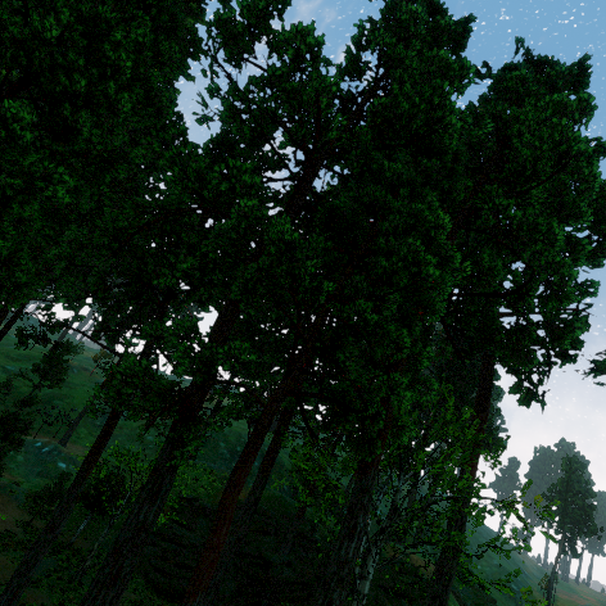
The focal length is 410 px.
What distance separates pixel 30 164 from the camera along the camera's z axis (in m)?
9.64

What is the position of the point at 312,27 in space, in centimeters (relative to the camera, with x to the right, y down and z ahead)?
(38, -969, 1441)

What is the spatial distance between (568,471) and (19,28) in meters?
89.0

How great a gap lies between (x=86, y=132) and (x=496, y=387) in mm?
71544

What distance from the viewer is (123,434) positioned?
5364 centimetres

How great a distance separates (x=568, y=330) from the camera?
19.8 meters

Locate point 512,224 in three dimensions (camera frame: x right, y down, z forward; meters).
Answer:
(11.23, -4.23, 21.37)

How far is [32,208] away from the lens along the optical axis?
10650 mm

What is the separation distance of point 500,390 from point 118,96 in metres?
71.2

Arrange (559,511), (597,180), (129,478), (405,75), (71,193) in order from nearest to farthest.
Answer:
(71,193)
(405,75)
(597,180)
(129,478)
(559,511)

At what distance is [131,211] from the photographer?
44.9ft

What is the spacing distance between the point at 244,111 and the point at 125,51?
554cm

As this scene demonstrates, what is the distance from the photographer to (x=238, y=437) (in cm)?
6308

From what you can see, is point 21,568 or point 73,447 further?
point 73,447

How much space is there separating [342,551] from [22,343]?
25797 millimetres

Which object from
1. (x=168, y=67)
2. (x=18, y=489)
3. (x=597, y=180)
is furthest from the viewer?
(x=18, y=489)

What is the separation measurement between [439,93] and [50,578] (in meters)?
27.9

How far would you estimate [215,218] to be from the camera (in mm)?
21902

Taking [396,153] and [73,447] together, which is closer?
[396,153]

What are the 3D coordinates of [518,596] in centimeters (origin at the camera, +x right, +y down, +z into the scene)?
(3433, 4655, 6385)

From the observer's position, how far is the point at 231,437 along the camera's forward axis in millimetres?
62240

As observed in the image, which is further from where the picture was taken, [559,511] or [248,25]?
[559,511]

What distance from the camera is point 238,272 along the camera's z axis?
44.4 ft
